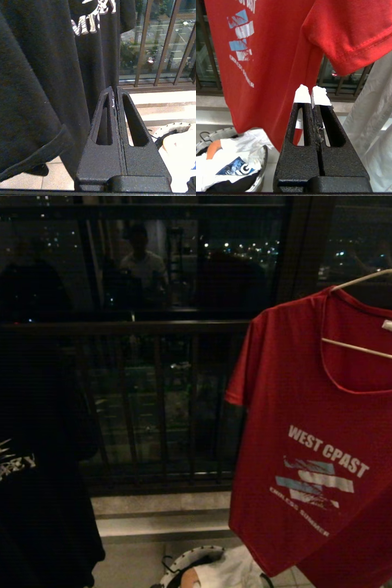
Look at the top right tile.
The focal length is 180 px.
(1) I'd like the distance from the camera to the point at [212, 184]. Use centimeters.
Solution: 75.3cm
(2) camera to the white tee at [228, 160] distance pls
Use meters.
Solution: 0.809m
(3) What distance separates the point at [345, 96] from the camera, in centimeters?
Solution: 120.8cm
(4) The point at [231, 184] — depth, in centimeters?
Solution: 76.9cm
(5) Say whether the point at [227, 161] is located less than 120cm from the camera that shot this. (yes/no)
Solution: Yes
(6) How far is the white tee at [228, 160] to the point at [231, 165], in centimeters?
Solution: 2.5cm
